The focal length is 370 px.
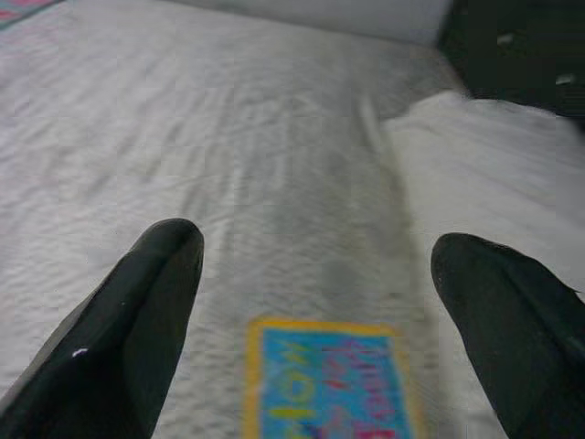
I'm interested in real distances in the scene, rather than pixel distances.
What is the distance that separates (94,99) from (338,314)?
2.131ft

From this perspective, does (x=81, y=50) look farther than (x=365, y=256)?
Yes

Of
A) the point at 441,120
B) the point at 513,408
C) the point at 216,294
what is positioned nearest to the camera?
the point at 513,408

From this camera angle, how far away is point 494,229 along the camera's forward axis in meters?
0.444

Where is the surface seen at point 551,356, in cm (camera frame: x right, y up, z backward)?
(4.2, -2.2, -6.0)

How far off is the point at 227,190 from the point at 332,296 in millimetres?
250

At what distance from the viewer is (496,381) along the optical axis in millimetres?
75

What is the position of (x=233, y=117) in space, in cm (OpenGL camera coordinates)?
(-13.3, 21.5, -78.5)

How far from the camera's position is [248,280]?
49.4 centimetres

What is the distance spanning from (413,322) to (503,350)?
0.456m

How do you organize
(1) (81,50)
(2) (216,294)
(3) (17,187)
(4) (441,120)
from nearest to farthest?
(2) (216,294) < (3) (17,187) < (4) (441,120) < (1) (81,50)

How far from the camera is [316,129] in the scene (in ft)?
2.647

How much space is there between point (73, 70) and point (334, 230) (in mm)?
697

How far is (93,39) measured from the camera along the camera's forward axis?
94.8cm

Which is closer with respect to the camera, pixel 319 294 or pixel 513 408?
pixel 513 408

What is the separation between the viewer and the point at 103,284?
0.069 meters

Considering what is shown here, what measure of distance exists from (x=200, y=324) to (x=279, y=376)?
0.364 ft

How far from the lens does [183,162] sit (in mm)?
649

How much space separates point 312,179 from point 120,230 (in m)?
0.330

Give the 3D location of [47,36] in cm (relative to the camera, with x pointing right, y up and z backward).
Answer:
(-62.5, 45.7, -92.4)

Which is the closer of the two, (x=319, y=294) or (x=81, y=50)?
(x=319, y=294)

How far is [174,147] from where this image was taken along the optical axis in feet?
2.212

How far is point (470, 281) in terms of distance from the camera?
0.279ft
